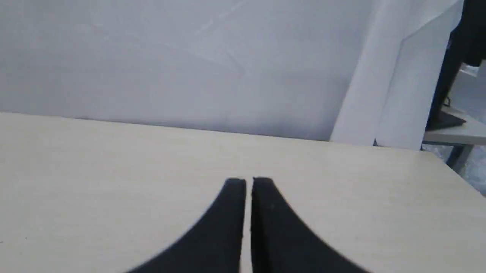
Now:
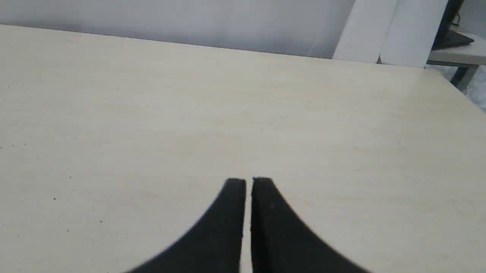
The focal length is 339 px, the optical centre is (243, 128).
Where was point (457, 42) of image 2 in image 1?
[450, 123]
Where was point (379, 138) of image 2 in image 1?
[381, 226]
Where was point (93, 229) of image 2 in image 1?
out of view
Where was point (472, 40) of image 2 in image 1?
[464, 121]
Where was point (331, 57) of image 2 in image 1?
[328, 139]
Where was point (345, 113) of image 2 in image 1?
[345, 198]
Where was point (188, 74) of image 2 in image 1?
[190, 159]
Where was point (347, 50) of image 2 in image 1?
[344, 133]
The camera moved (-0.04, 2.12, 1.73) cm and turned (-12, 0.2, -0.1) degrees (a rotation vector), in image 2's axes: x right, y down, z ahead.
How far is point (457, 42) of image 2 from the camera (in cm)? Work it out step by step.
Match in image 1: (450, 123)
Lens distortion: small
Corrected for the turn = (450, 123) rotated by (12, -0.2, 0.1) degrees = (454, 51)
Shift in y = 51 - 42 = 9 px, too small to triangulate
Depth ≈ 102.9 cm
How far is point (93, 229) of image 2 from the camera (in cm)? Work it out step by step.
Match in image 1: out of view, so can't triangulate
Depth ≈ 30.1 cm
